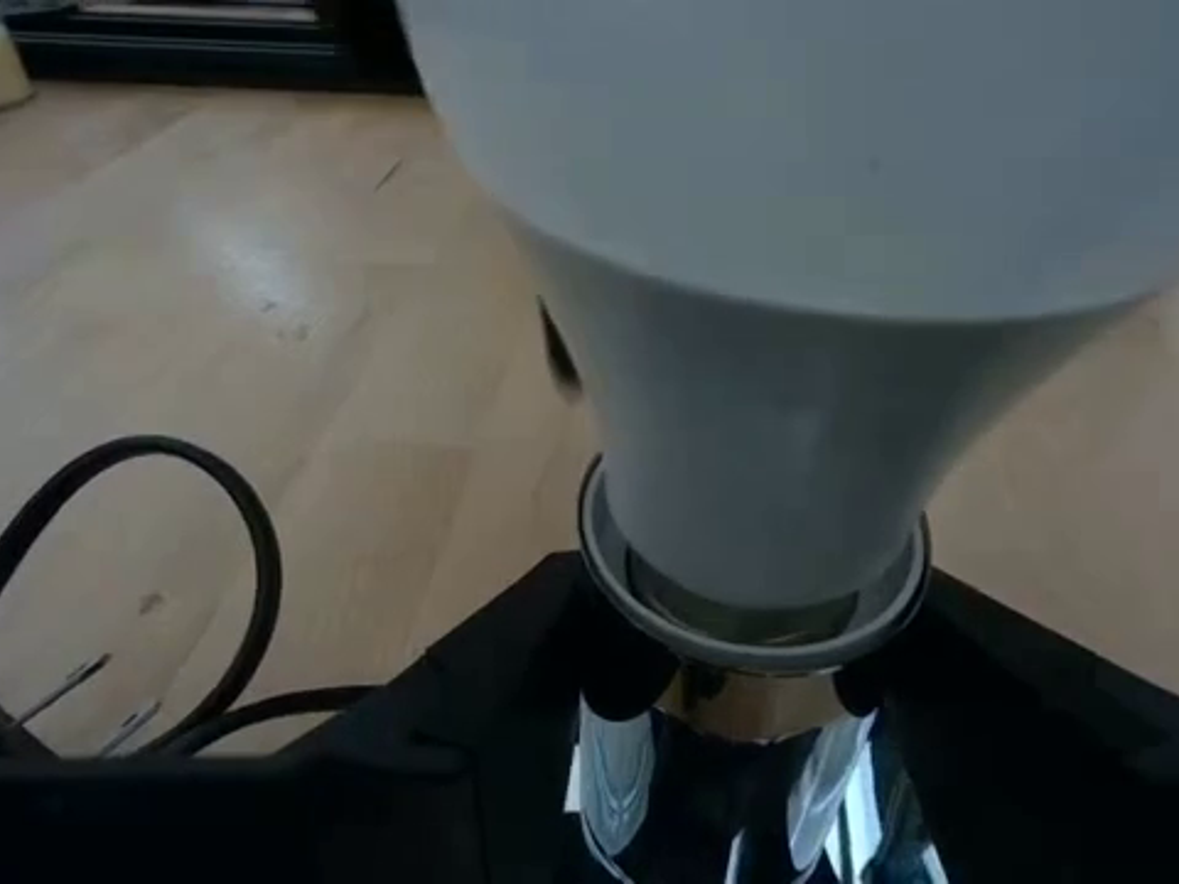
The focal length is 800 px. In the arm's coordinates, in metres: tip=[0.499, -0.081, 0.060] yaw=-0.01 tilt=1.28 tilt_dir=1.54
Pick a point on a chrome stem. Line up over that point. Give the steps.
Chrome stem: at (711, 764)
Going straight down, the gripper lands at: (696, 790)
Error right in the picture: about -0.003 m
Error up in the picture: about -0.021 m (measured in the arm's xy plane; from this camera angle, the point appears above the landing spot)
Picture right, in the arm's axes = (cos(yaw), sin(yaw)) = (cos(-0.01), sin(-0.01)) = (1.000, -0.010)
Picture up, in the arm's axes = (-sin(yaw), cos(yaw)) = (0.010, 1.000)
Move = error right * picture right + error up * picture up = -0.003 * (1.000, -0.010) + (-0.021) * (0.010, 1.000) = (-0.003, -0.021) m
Goal = tip + move = (0.499, -0.081) + (-0.003, -0.021) = (0.496, -0.102) m
Length of the move = sqrt((-0.003)^2 + (-0.021)^2) = 0.021 m
Lined up before the move (within 0.02 m)? 0.021 >= 0.02, so no
